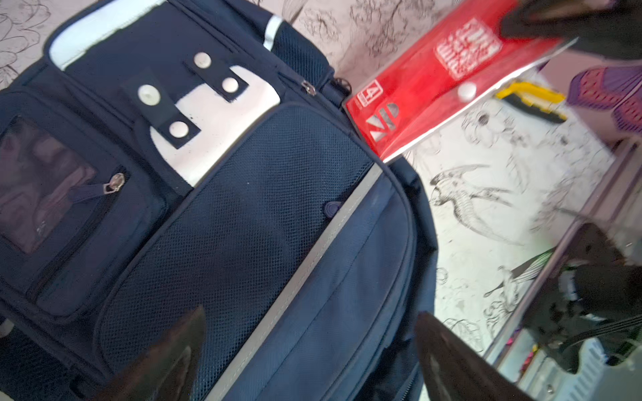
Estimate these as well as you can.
What lateral and vertical jog brings the TCP onto the line toward the red packet near (409, 101)? [centimeters]
=> Right by 9.4 cm and up by 6.9 cm
In the direction the gripper is pointing, how far off is the bag near (195, 181)? [centimeters]
=> Roughly 10.4 cm
Which way is the bag near (195, 181) from the gripper, left or right?
=> Left
Would moving the gripper 6.8 cm in its pointing direction leave it still before the red packet near (409, 101)? True or false?
=> True
